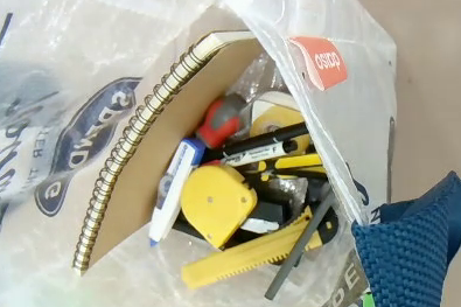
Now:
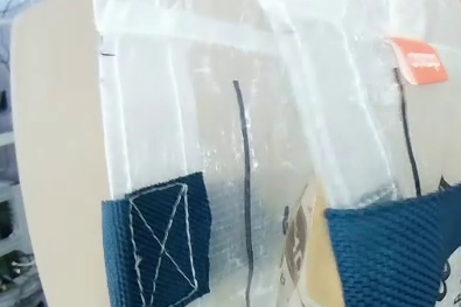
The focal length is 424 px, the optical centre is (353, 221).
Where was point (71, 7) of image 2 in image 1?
out of view
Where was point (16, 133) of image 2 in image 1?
out of view
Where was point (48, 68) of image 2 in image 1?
out of view
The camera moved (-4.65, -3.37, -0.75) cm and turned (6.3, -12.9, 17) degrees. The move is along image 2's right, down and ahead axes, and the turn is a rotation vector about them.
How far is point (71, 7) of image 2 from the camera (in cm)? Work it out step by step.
Match in image 1: out of view, so can't triangulate
Depth by eye ≈ 40.2 cm
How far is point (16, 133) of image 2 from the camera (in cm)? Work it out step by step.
Match in image 1: out of view, so can't triangulate
Depth by eye ≈ 49.4 cm
